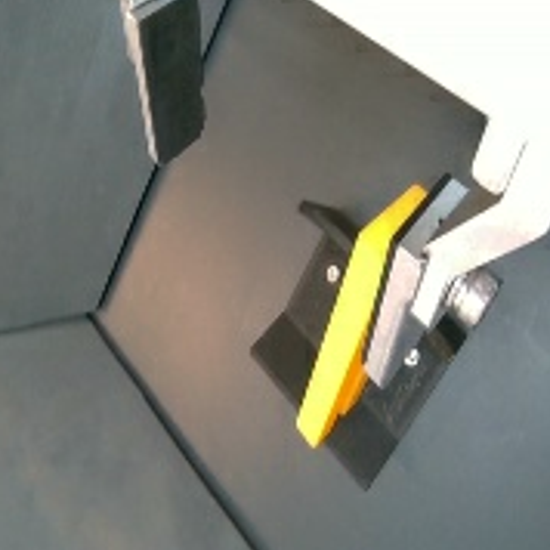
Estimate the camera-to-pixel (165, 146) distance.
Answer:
about 0.163m
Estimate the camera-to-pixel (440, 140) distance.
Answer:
about 0.356m
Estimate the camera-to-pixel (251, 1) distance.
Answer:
about 0.419m
